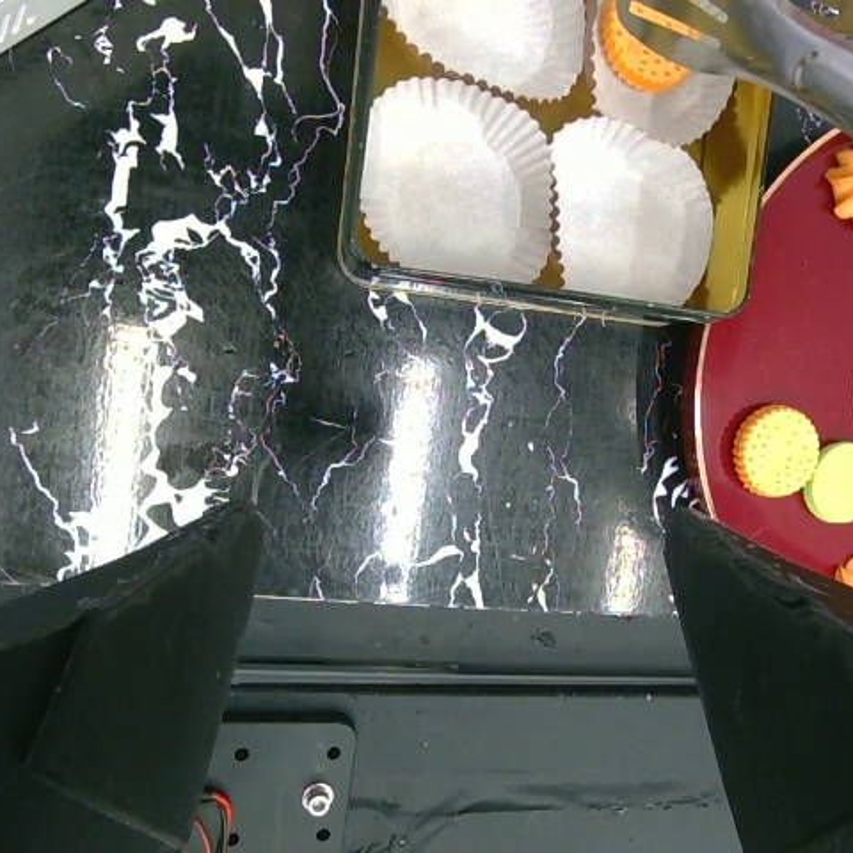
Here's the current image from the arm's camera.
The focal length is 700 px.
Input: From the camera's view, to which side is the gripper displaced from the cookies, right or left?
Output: Left.
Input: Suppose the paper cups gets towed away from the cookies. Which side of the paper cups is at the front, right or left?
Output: Left.
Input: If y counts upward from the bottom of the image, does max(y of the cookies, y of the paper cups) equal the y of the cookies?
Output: No.
